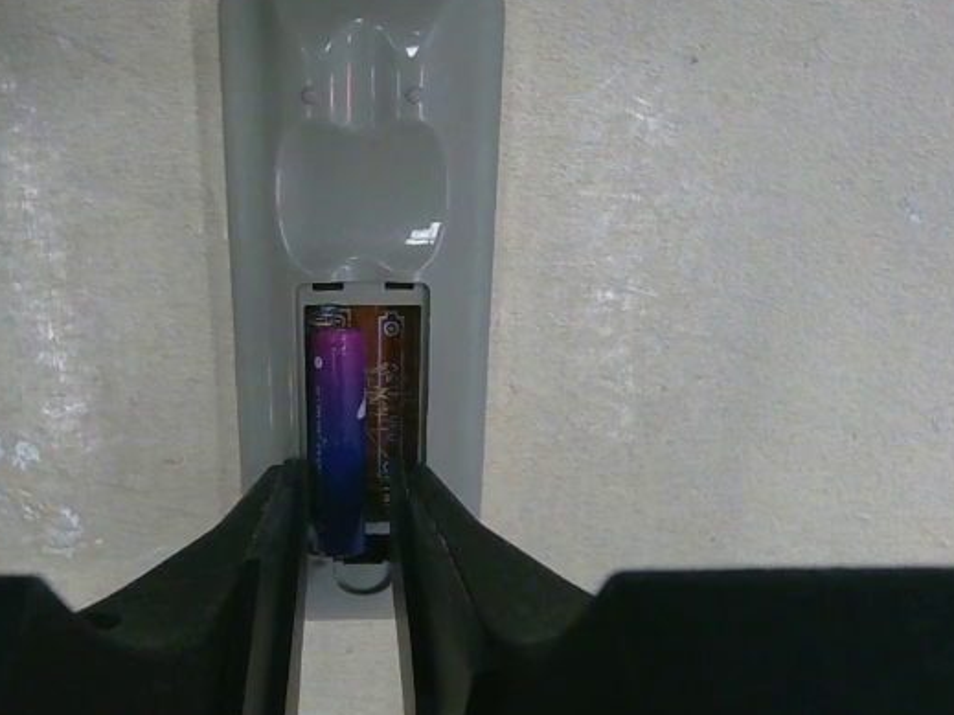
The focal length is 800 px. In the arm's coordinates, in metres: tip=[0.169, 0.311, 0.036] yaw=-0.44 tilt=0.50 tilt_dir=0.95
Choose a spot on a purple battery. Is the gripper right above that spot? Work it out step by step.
Purple battery: at (337, 353)
Going straight down, the gripper lands at: (349, 449)
Gap right in the picture ≈ -0.002 m
Gap up in the picture ≈ 0.018 m
Picture right, in the arm's axes = (cos(yaw), sin(yaw)) = (cos(-0.44), sin(-0.44)) = (0.905, -0.426)
Picture up, in the arm's axes = (-sin(yaw), cos(yaw)) = (0.426, 0.905)
Move = gap right * picture right + gap up * picture up = -0.002 * (0.905, -0.426) + 0.018 * (0.426, 0.905) = (0.006, 0.017) m
Target = tip + move = (0.169, 0.311) + (0.006, 0.017) = (0.175, 0.328) m
Length of the move = sqrt(0.006^2 + 0.017^2) = 0.018 m
Lined up (within 0.02 m)? 0.018 < 0.02, so yes
